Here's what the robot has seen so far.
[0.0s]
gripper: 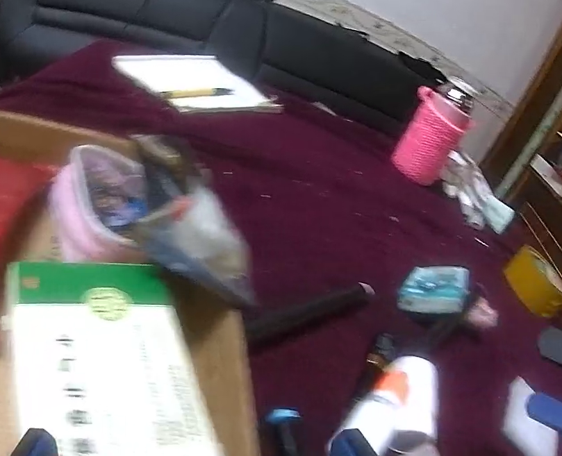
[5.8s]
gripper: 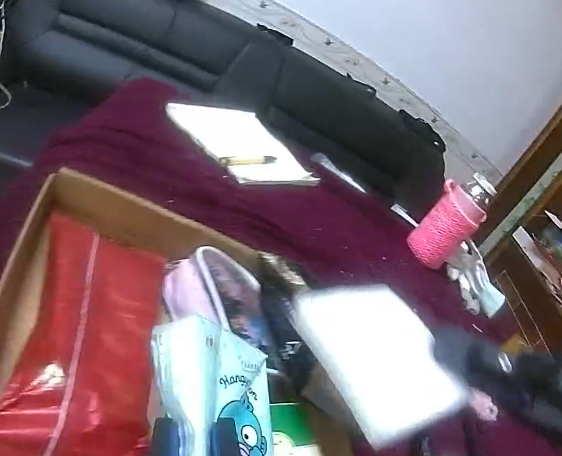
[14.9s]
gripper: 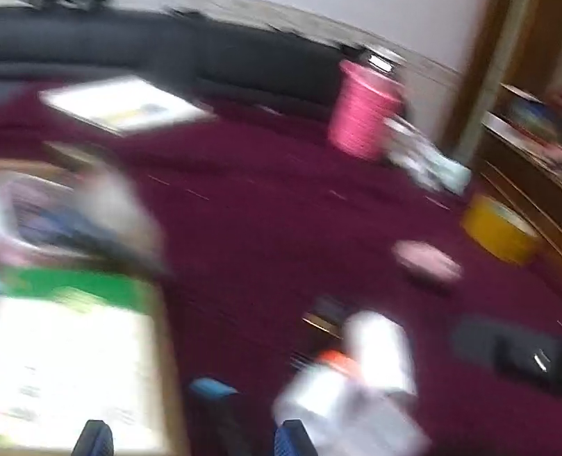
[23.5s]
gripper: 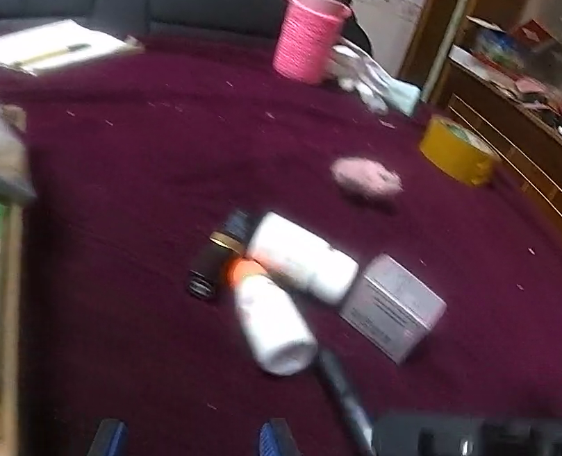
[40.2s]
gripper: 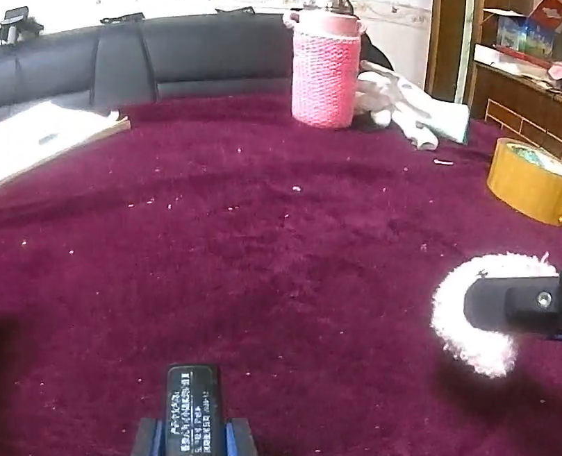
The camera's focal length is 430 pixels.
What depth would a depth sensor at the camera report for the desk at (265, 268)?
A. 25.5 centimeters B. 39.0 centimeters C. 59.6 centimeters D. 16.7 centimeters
A
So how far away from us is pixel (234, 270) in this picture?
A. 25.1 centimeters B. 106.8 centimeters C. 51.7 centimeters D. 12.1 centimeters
A
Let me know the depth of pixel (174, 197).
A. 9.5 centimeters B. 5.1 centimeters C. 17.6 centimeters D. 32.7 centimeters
D
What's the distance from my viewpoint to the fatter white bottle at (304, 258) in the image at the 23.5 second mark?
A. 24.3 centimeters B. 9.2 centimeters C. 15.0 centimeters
A
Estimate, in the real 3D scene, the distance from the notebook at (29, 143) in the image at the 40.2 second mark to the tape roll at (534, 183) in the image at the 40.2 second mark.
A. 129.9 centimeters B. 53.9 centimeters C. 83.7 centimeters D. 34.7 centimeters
B
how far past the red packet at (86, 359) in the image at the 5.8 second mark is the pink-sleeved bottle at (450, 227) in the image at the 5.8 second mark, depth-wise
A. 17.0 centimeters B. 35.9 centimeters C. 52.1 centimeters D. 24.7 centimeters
C
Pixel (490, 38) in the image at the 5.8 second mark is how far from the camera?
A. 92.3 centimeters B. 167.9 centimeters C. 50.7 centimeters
B
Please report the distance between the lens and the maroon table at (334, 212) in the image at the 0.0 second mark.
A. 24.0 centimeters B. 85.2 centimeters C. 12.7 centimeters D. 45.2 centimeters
D
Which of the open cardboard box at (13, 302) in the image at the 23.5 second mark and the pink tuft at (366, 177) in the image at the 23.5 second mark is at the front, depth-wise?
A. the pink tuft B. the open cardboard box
B
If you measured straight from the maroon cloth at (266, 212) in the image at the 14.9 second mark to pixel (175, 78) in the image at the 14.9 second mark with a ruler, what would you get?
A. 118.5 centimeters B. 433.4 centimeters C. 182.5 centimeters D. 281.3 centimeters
A
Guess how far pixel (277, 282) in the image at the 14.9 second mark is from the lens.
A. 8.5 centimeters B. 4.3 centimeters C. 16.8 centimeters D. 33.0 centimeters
D
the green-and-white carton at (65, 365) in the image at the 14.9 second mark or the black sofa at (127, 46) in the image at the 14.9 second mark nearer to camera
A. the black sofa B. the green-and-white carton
B
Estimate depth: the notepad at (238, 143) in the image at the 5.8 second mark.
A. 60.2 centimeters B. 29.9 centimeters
A
